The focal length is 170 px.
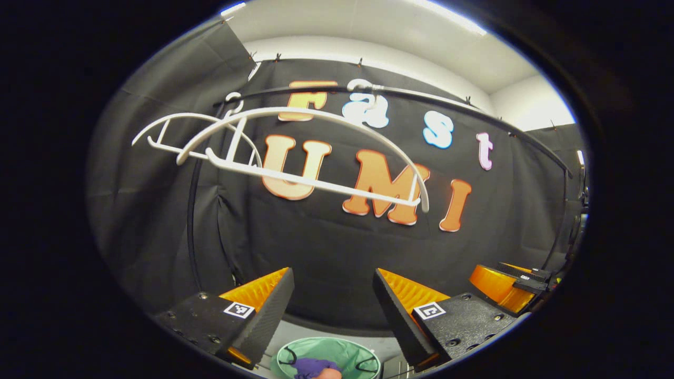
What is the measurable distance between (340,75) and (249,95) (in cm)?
71.2

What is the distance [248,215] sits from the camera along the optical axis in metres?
0.844

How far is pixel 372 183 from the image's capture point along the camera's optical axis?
769 millimetres

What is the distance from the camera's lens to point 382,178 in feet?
2.500

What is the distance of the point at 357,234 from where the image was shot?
2.487 ft

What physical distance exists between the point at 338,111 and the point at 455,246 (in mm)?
1041

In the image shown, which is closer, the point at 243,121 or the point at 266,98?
the point at 243,121

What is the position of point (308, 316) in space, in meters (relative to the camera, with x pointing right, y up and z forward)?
(-0.171, -0.860, 0.750)

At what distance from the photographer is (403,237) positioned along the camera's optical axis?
754 millimetres

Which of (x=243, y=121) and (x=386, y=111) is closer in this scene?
(x=243, y=121)

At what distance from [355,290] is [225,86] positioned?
1.541m

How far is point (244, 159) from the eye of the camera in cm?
88.9

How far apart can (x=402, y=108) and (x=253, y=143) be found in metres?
0.852

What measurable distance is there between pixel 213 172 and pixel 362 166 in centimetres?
84.6

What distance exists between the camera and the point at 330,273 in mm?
768

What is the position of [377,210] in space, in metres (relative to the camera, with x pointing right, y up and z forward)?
(0.189, -0.093, 0.756)

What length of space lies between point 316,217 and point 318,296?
1.707 ft

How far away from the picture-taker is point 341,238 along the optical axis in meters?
0.766

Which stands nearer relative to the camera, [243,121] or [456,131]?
[243,121]

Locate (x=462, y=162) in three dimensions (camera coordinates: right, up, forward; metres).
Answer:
(0.677, 0.182, 0.715)

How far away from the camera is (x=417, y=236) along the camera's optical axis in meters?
0.758
